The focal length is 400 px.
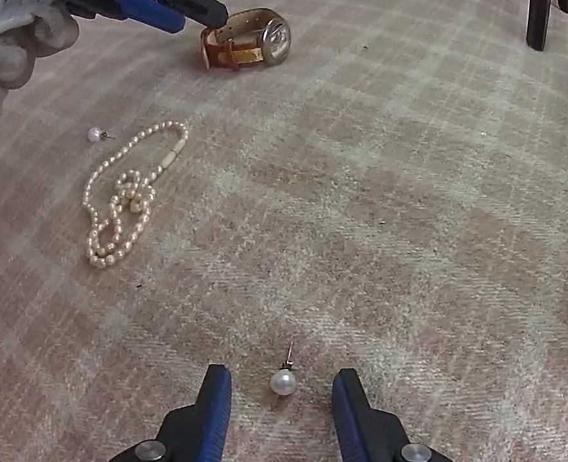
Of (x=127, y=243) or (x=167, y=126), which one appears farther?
(x=167, y=126)

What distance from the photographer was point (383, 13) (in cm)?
26.3

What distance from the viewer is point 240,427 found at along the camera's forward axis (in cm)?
11.7

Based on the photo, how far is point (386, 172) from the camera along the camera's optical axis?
0.555 ft

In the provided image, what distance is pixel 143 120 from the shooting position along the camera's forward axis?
21.6cm

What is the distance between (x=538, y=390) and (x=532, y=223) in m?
0.071

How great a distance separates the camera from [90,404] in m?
0.127

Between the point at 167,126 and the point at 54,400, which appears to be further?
the point at 167,126

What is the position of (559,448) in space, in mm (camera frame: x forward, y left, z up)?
(95, -95, -70)

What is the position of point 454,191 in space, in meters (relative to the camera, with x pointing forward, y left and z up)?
(0.159, -0.073, 0.018)

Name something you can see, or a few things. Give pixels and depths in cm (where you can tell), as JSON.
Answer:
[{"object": "watch", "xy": [254, 39]}, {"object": "pearl stud earring", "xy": [283, 381], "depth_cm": 12.2}, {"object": "pearl necklace", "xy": [124, 198]}]

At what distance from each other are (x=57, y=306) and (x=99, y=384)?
0.046 m

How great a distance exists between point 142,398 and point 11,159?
0.660ft

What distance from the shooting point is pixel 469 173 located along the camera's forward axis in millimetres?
164

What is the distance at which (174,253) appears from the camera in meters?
0.159

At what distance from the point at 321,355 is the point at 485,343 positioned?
0.058 metres

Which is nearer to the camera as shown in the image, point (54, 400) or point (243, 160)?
point (54, 400)

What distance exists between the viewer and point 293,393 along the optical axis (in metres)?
0.122
